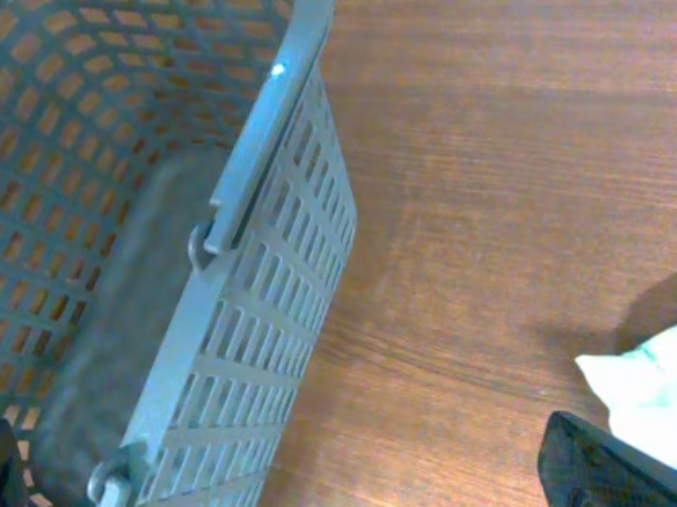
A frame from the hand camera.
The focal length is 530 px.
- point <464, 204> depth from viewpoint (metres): 0.481
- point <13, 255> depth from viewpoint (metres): 0.407
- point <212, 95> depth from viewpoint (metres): 0.445
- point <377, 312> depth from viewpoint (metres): 0.470
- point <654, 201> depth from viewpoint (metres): 0.440
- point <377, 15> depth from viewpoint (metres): 0.575
